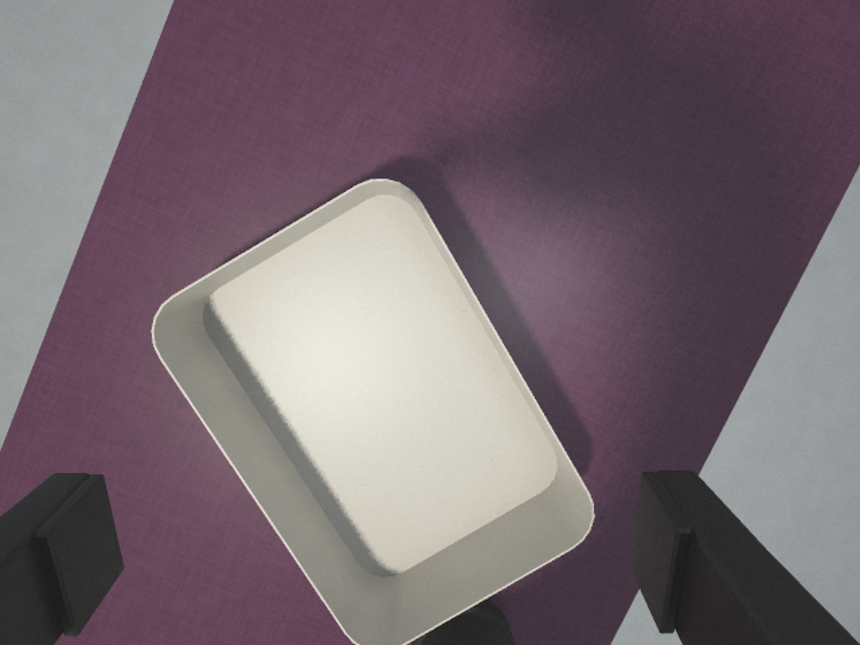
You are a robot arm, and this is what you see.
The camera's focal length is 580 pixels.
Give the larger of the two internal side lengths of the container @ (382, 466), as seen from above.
0.29 m
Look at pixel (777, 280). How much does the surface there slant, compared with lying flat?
0°
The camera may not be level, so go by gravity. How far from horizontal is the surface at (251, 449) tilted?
90°
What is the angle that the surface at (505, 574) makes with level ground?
90°
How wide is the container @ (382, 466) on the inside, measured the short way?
0.20 m
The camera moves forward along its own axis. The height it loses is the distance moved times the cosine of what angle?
8°
